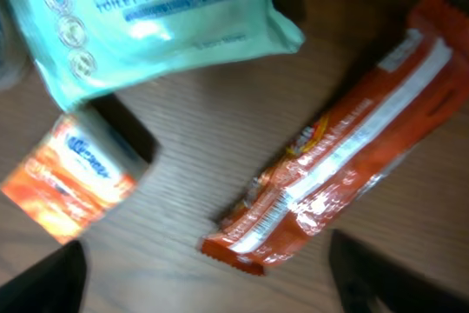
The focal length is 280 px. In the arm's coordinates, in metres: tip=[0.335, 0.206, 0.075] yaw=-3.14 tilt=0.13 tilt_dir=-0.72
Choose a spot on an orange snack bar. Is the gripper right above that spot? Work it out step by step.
Orange snack bar: pixel (409, 94)
Where the gripper would land: (214, 165)
Offset right in the picture ≈ 0.089 m
Offset up in the picture ≈ 0.049 m
Picture right, in the arm's axes = (cos(yaw), sin(yaw)) = (cos(-3.14), sin(-3.14)) = (-1.000, -0.002)
Picture up, in the arm's axes = (-sin(yaw), cos(yaw)) = (0.002, -1.000)
Move = offset right × picture right + offset up × picture up = 0.089 × (-1.000, -0.002) + 0.049 × (0.002, -1.000) = (-0.089, -0.049) m
New position = tip + move = (0.335, 0.206) + (-0.089, -0.049) = (0.246, 0.157) m
Length of the move = √((-0.089)² + (-0.049)²) = 0.102 m
Lined up (within 0.02 m)? 0.102 ≥ 0.02, so no
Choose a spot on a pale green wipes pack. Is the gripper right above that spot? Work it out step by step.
Pale green wipes pack: pixel (107, 43)
Where the gripper would land: (214, 165)
Offset right in the picture ≈ -0.048 m
Offset up in the picture ≈ 0.069 m
Picture right, in the arm's axes = (cos(yaw), sin(yaw)) = (cos(-3.14), sin(-3.14)) = (-1.000, -0.002)
Picture up, in the arm's axes = (-sin(yaw), cos(yaw)) = (0.002, -1.000)
Move = offset right × picture right + offset up × picture up = -0.048 × (-1.000, -0.002) + 0.069 × (0.002, -1.000) = (0.048, -0.069) m
New position = tip + move = (0.335, 0.206) + (0.048, -0.069) = (0.383, 0.137) m
Length of the move = √(0.048² + (-0.069)²) = 0.084 m
Lined up (within 0.02 m)? 0.084 ≥ 0.02, so no
